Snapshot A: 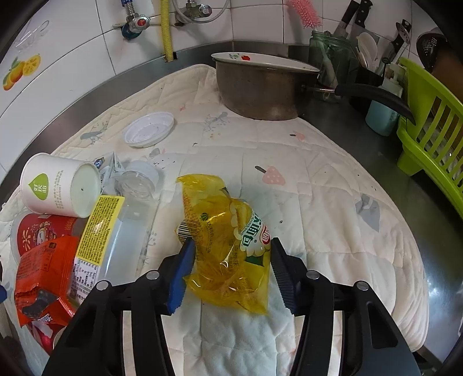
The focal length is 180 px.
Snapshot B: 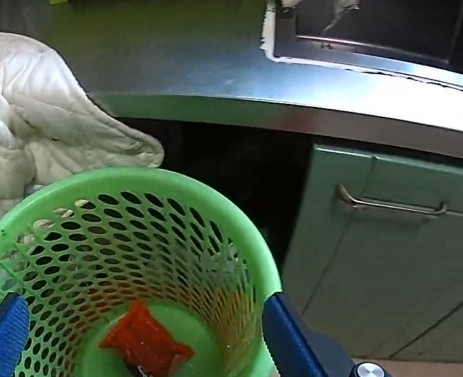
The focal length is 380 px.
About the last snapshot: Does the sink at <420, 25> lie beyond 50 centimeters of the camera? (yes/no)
Yes.

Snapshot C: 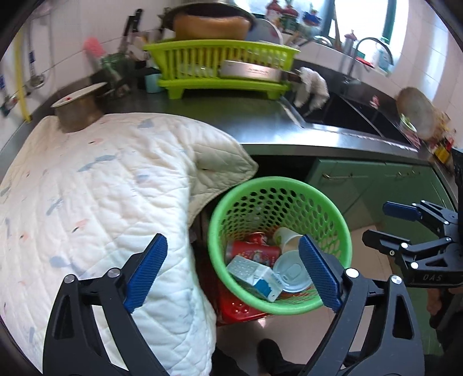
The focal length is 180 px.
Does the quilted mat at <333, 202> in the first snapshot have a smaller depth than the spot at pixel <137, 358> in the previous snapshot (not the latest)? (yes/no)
Yes.

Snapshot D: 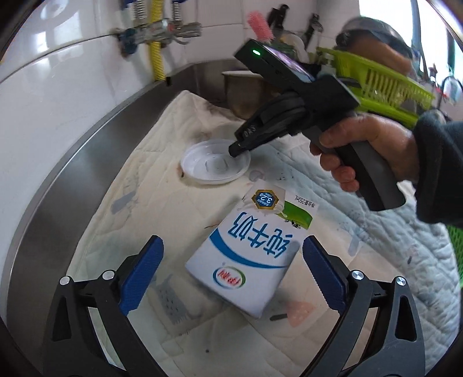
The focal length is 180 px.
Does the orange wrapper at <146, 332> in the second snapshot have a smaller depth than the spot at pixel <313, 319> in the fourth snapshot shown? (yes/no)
No.

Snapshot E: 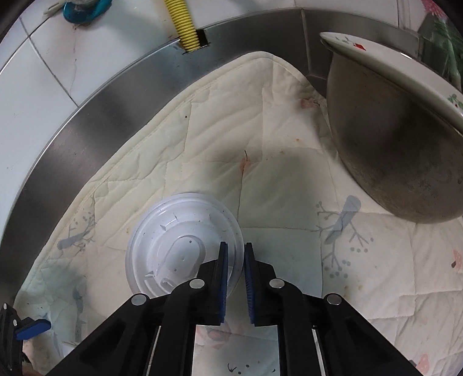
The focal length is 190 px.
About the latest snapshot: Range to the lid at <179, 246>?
Around 13.0 centimeters.

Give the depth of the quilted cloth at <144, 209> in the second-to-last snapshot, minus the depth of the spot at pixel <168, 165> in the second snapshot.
-23.1 centimeters.

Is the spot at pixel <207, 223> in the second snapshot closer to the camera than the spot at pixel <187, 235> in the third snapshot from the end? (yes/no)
No.

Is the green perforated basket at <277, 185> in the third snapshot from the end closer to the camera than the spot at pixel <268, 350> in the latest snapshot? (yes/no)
No.

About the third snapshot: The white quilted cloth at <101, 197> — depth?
Around 21.9 centimeters.

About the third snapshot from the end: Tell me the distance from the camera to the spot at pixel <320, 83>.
Around 39.3 centimeters.

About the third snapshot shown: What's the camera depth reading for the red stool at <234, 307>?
Around 41.0 centimeters.

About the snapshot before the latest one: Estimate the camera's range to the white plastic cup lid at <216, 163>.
Around 24.7 centimeters.

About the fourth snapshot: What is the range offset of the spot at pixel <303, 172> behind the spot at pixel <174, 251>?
Around 6.7 centimeters.

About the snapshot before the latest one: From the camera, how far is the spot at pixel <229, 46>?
Around 36.8 centimeters.

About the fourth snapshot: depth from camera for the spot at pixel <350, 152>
Around 13.4 centimeters.

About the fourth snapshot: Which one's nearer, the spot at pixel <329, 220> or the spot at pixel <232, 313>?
The spot at pixel <232, 313>.

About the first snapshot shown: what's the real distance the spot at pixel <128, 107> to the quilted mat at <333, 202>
Around 38.1 centimeters.

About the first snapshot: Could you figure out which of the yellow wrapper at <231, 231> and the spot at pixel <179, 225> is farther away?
The spot at pixel <179, 225>.

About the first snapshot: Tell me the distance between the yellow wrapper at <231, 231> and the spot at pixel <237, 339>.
Around 8.8 centimeters.

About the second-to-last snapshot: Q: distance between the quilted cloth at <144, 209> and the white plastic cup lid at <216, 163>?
Around 11.4 centimeters.

